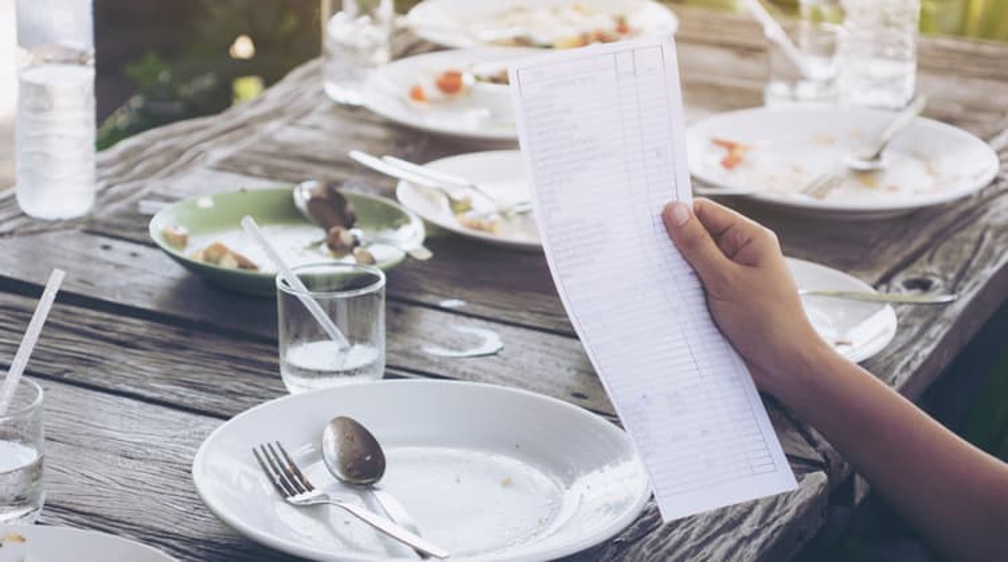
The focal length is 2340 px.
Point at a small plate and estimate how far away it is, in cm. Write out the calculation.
Pixel: (278, 230)
Edges: (152, 235), (421, 230)
Apparent span = √((421 − 152)² + (235 − 230)²) = 269 px
True span ≈ 21.6 cm
Depth = focal length × true span / apparent span = 2340 × 21.6 / 269 = 187.9 cm
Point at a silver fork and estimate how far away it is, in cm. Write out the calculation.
Pixel: (315, 496)
Edges: (253, 453), (446, 557)
Apparent span = √((446 − 253)² + (557 − 453)²) = 219 px
True span ≈ 13.7 cm
Depth = focal length × true span / apparent span = 2340 × 13.7 / 219 = 146.4 cm
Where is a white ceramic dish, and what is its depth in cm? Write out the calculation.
Pixel: (448, 108)
Edges: (364, 88), (507, 100)
Apparent span = √((507 − 364)² + (100 − 88)²) = 144 px
True span ≈ 14.1 cm
Depth = focal length × true span / apparent span = 2340 × 14.1 / 144 = 229.1 cm
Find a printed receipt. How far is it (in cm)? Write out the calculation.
Pixel: (640, 272)
Edges: (567, 54), (721, 506)
Apparent span = √((721 − 567)² + (506 − 54)²) = 478 px
True span ≈ 29.4 cm
Depth = focal length × true span / apparent span = 2340 × 29.4 / 478 = 143.9 cm
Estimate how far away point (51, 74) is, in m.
1.89
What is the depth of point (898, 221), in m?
2.04
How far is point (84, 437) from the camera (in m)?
1.54
